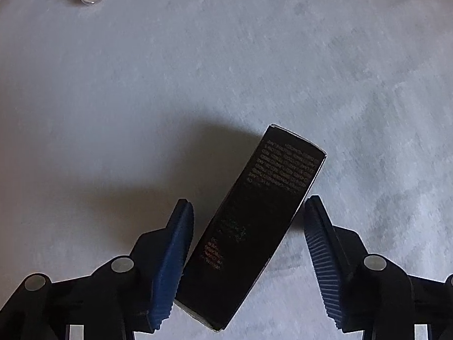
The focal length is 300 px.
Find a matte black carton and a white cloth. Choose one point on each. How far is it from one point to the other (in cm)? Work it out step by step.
Matte black carton: pixel (253, 230), depth: about 10.3 cm
White cloth: pixel (393, 32), depth: about 14.1 cm
Difference across the image: about 11.4 cm
Depth difference = 14.1 - 10.3 = 3.8 cm
Straight-line distance = sqrt(difference across the image^2 + depth difference^2) = sqrt(11.4^2 + 3.8^2) = 12.0 cm
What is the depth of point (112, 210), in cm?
13.1
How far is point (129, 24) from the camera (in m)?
0.16
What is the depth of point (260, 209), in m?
0.10
